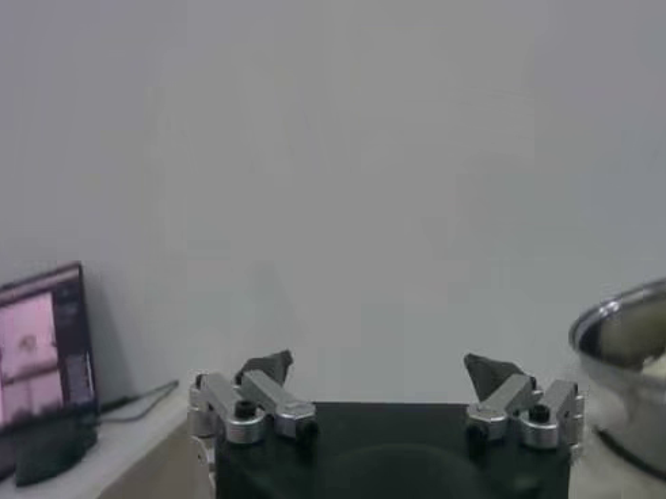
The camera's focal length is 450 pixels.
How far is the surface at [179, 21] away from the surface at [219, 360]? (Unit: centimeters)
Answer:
56.4cm
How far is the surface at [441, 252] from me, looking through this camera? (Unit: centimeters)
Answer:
67.0cm
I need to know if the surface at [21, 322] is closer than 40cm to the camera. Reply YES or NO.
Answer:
NO
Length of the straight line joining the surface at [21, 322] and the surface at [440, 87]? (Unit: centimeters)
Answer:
78.5cm
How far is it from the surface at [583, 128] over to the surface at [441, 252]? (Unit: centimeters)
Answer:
27.1cm
